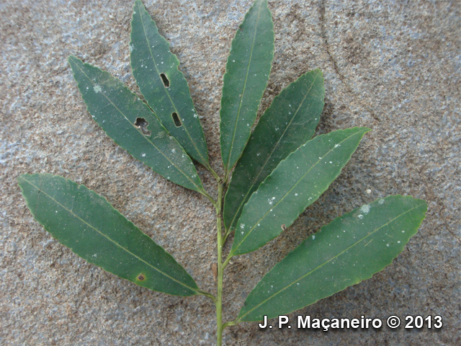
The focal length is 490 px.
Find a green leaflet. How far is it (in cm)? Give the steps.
Location: (336, 257)
Opposite edges: (237, 318), (426, 202)
Size in the image = sqrt((426 - 237)^2 + (318 - 202)^2) = 222 px
Actual size: about 9.3 cm
Depth = focal length * actual size / size in the image = 490 * 9.3 / 222 = 20.5 cm
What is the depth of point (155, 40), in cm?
23.1
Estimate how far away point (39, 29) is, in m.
0.245
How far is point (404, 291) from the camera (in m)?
0.233
